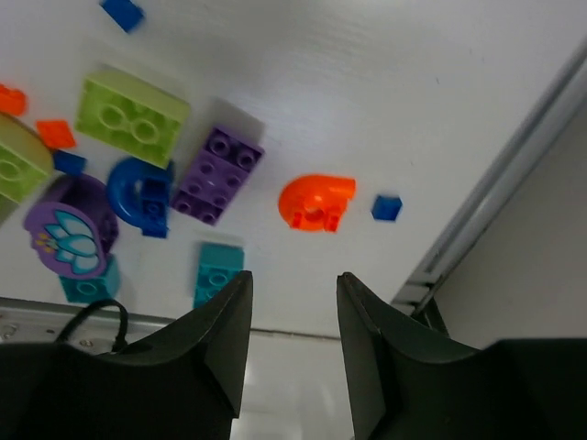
depth from camera for the spot at (241, 291)
Report lengths in metres. Reply in plain English.
Around 0.118 metres.
Camera distance of the spot at (287, 236) in metres? Reply in plain English.
The spot at (287, 236) sits about 0.266 metres away.
How far does the camera sit from the spot at (390, 414) in metres? Reply in plain English.
It's about 0.066 metres away.
